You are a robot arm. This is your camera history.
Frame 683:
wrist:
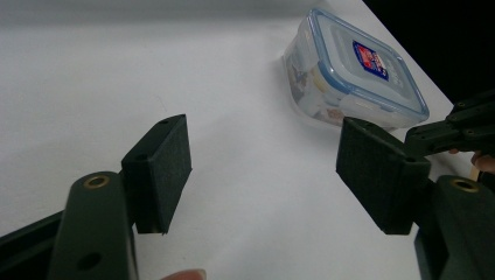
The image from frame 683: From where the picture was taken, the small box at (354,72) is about 7.6 inches away.
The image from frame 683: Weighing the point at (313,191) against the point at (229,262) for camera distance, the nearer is the point at (229,262).
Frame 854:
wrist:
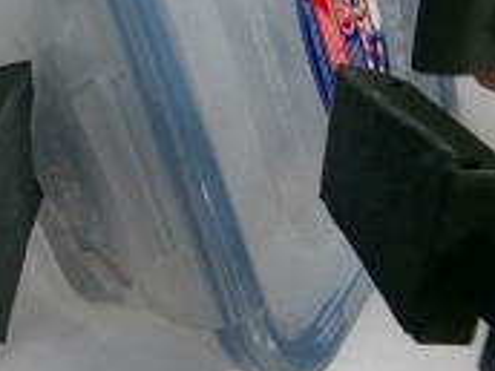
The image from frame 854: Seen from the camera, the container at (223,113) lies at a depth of 4.3 inches.
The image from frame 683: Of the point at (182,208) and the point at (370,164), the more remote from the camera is the point at (182,208).
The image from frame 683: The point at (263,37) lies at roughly 9.9 inches from the camera.
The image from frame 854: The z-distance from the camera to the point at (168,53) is 3.8 inches.
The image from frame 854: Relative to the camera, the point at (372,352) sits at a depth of 8.4 inches.
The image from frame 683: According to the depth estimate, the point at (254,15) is 10.3 inches from the camera.
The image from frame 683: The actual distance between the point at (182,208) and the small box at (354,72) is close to 6.2 inches.
